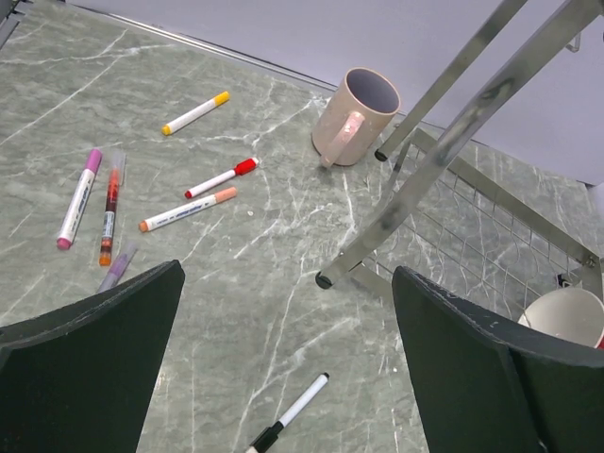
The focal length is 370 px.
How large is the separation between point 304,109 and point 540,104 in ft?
1.487

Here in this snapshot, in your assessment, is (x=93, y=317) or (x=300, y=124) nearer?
(x=93, y=317)

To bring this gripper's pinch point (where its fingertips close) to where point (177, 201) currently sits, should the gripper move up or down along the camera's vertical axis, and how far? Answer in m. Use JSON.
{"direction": "up", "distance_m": 0.050}

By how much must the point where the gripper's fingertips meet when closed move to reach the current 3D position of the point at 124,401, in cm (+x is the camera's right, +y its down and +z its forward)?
(-4.4, 3.1, -4.6)

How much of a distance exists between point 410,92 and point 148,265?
1.824 ft

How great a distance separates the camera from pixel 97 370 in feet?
0.295

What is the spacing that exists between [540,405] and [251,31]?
25.29 inches

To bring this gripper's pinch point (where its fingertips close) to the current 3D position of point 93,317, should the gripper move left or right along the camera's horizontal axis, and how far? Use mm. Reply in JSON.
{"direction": "left", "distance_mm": 44}

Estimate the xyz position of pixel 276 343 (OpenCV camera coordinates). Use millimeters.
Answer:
(-27, 123, 397)

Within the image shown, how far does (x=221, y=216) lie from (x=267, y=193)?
7.4 centimetres

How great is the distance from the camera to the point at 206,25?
578 mm

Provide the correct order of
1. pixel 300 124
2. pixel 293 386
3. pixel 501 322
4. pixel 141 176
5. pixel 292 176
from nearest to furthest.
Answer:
pixel 501 322, pixel 293 386, pixel 141 176, pixel 292 176, pixel 300 124

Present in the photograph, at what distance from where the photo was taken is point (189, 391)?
0.344 meters

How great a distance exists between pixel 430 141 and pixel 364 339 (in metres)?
0.320

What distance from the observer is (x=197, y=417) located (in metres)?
0.337

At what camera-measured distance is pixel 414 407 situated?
42.1 centimetres

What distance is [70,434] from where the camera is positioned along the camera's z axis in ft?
0.266

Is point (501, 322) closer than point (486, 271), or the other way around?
point (501, 322)

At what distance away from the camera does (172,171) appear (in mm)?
451

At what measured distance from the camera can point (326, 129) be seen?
527 millimetres

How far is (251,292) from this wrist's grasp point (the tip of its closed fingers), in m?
0.275

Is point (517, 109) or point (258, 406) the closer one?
point (258, 406)

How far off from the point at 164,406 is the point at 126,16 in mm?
552

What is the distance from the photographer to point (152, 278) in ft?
0.404

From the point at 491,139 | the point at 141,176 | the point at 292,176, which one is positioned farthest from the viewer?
the point at 491,139

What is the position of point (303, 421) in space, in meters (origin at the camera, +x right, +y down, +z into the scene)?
(0.003, 0.194, 0.369)

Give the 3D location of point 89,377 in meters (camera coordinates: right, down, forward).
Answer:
(-0.050, 0.035, 0.087)
